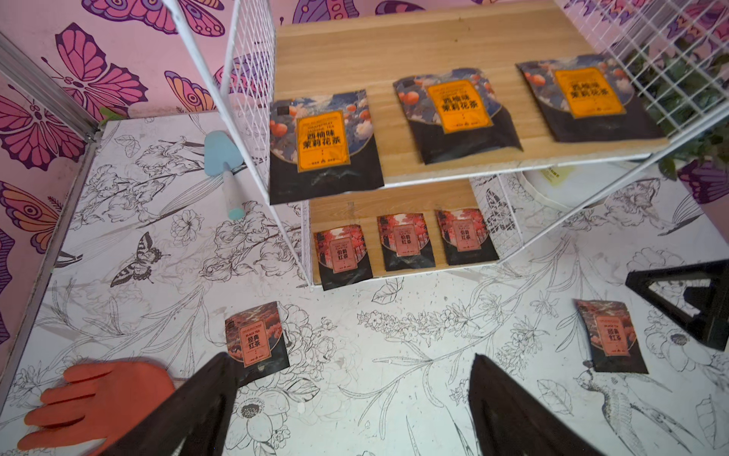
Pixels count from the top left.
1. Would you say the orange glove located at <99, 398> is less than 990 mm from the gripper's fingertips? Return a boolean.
True
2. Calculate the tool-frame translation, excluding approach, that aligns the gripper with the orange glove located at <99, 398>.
32.2 cm to the left, 24.5 cm down.
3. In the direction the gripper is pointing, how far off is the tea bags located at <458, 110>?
15.2 cm.
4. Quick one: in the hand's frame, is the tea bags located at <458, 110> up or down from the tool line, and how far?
7.2 cm up.
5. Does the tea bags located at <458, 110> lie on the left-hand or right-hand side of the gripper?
Right.
